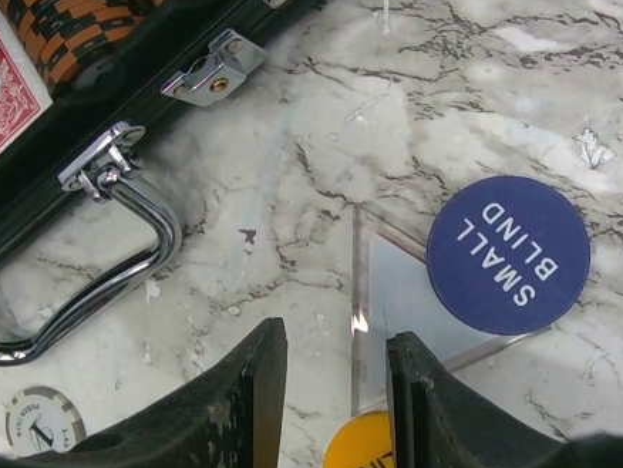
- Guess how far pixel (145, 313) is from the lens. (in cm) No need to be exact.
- Approx. 22 centimetres
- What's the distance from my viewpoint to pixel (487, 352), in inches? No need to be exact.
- Approx. 7 inches
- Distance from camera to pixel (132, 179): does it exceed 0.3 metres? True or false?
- False
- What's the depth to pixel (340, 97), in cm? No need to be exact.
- Approx. 18 centimetres
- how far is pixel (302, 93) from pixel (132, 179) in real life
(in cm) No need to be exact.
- Approx. 6 centimetres
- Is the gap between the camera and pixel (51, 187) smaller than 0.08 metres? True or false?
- False
